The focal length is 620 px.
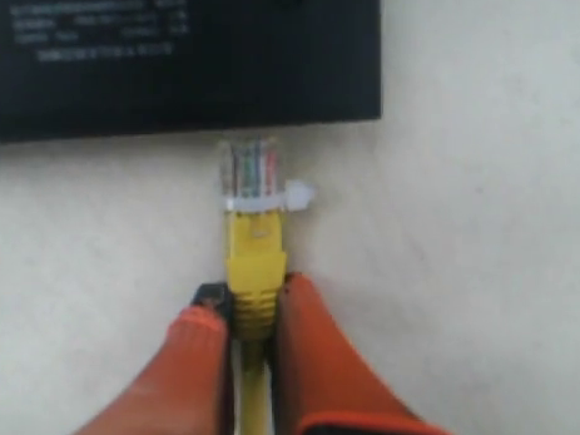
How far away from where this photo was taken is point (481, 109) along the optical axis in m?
0.120

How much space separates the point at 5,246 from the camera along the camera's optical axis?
122 millimetres

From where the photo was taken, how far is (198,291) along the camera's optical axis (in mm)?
114

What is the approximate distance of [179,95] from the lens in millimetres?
91

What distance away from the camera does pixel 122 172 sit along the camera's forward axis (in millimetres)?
119

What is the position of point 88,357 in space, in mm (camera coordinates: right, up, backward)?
(-42, -29, -131)

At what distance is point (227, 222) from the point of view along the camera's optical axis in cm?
10.8

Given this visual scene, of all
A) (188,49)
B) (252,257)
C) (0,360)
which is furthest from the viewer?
(0,360)

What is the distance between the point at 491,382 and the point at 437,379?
0.46 inches

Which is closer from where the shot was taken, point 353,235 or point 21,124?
point 21,124

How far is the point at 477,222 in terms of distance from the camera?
5.01 inches

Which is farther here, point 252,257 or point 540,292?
point 540,292

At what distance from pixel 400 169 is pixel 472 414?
0.058m

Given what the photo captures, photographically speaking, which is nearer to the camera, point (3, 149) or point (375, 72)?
point (375, 72)

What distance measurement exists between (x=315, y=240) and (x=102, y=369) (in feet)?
0.173

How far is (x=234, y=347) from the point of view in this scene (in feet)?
0.398

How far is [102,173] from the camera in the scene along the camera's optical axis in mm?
119

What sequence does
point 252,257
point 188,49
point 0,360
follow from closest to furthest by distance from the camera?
point 188,49 → point 252,257 → point 0,360

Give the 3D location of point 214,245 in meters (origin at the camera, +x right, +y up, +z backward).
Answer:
(-0.015, -0.006, -0.125)

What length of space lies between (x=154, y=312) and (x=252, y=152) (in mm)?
44

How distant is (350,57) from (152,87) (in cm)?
3.0

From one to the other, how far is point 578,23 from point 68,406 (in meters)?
0.128

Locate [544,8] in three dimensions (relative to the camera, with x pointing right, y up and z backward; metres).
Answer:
(0.047, 0.039, -0.115)
